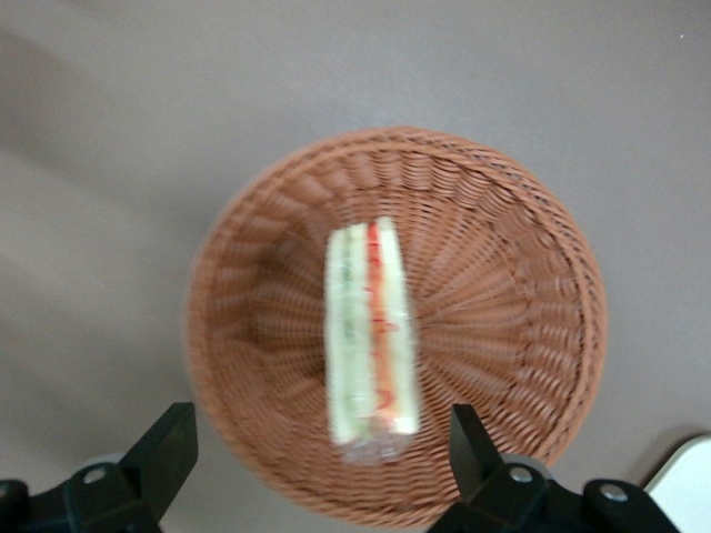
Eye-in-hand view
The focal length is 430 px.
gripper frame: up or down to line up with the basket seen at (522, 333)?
Down.

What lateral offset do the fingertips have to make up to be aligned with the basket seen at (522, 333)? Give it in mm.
141 millimetres to the right.

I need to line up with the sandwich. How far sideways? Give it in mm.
22 millimetres to the right.

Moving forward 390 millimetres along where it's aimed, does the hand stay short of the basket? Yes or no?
No.

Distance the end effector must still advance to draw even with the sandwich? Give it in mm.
95 millimetres.

